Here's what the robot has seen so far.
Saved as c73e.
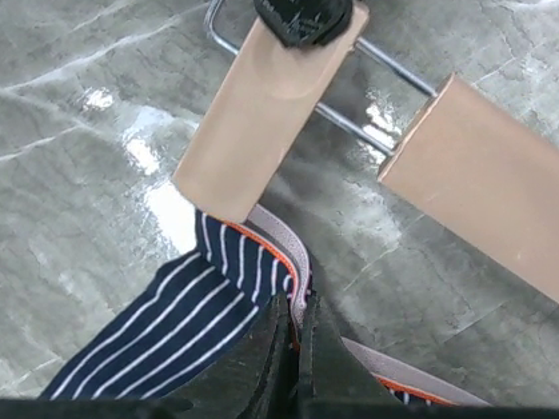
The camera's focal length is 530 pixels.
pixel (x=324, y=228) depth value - 16.8 cm.
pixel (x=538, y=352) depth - 15.5 cm.
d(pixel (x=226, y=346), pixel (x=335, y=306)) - 3.7 cm.
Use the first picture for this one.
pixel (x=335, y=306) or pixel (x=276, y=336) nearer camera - Pixel (x=276, y=336).
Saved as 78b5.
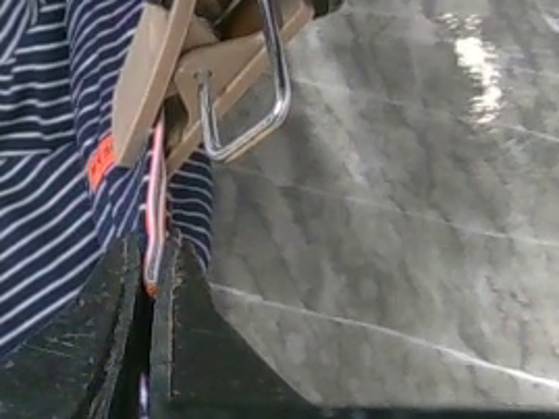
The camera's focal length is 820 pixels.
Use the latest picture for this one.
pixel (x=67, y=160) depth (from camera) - 28.7 cm.
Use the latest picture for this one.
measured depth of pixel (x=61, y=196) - 28.5 cm.
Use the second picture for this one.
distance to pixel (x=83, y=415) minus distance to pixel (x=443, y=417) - 3.9 cm.
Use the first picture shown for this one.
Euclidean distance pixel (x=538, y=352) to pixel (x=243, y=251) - 9.7 cm.
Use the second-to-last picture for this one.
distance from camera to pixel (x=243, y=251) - 16.3 cm.
